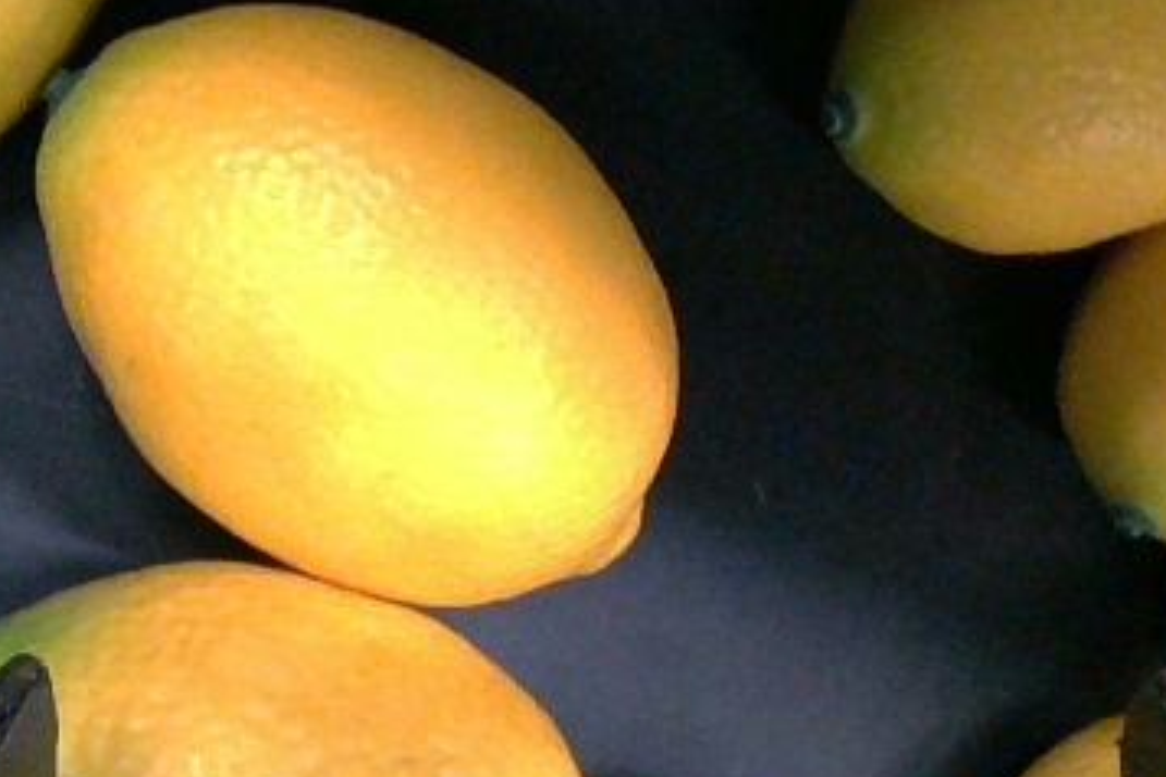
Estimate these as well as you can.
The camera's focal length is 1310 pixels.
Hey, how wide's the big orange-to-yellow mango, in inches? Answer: 3.1
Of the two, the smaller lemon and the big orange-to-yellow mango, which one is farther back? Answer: smaller lemon
